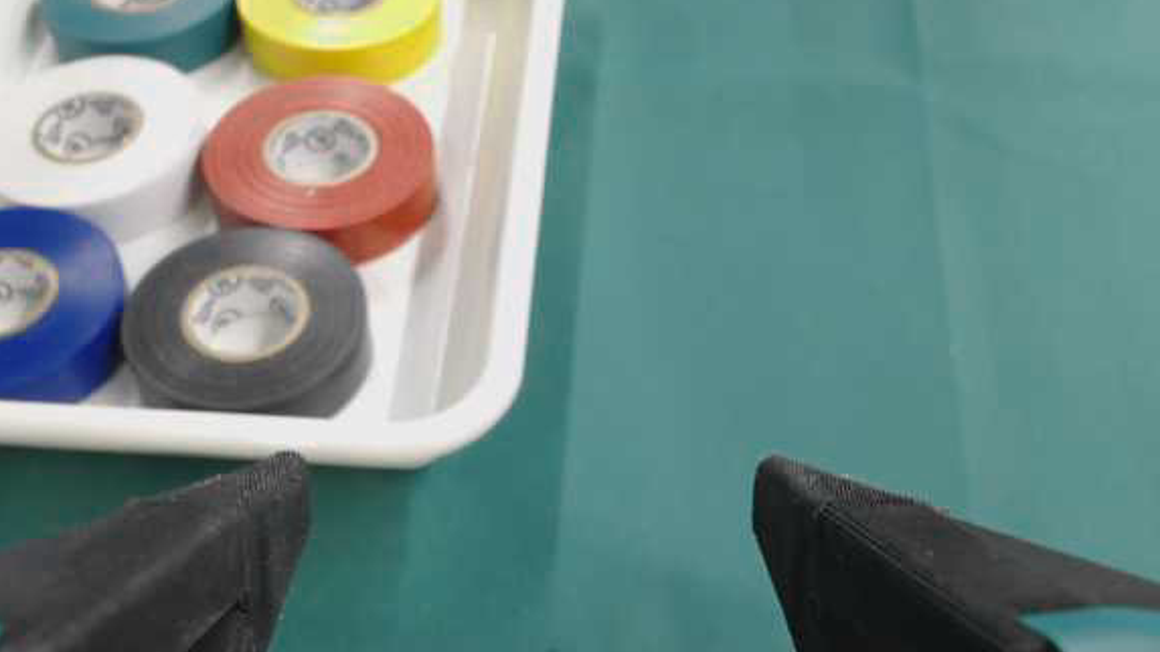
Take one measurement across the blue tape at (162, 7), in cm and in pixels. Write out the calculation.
Actual size ≈ 7.1 cm
Edge pixels: (43, 13), (235, 13)
Size in the image = 235 - 43 = 192 px
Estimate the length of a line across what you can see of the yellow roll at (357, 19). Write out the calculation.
Actual size ≈ 7.2 cm
Edge pixels: (241, 19), (440, 19)
Size in the image = 440 - 241 = 199 px
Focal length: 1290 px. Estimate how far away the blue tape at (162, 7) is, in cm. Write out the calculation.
Depth = focal length · actual size / size in the image = 1290 · 7.1 / 192 = 47.7 cm
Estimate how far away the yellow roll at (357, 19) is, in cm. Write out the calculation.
Depth = focal length · actual size / size in the image = 1290 · 7.2 / 199 = 46.7 cm
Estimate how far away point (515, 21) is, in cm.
48.2
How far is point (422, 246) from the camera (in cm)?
41.6
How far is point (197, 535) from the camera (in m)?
0.127
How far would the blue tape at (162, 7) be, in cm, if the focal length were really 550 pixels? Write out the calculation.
Depth = focal length · actual size / size in the image = 550 · 7.1 / 192 = 20.3 cm
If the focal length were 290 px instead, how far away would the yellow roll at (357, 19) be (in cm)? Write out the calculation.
Depth = focal length · actual size / size in the image = 290 · 7.2 / 199 = 10.5 cm
